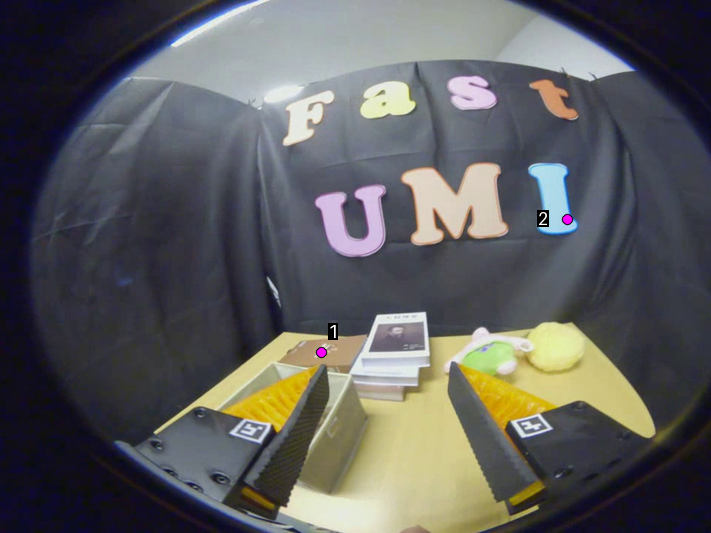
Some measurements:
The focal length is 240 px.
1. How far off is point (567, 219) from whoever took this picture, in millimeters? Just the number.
629
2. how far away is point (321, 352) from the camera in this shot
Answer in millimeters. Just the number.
675
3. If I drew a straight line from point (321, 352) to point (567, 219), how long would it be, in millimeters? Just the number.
1014
